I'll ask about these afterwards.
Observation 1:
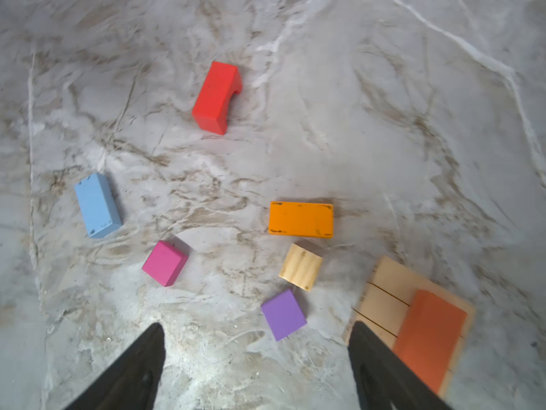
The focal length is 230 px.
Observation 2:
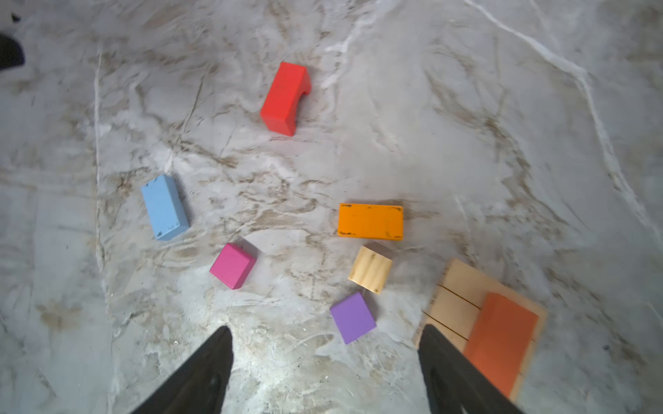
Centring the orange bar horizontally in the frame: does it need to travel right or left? Left
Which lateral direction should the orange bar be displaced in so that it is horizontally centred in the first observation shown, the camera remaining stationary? Left
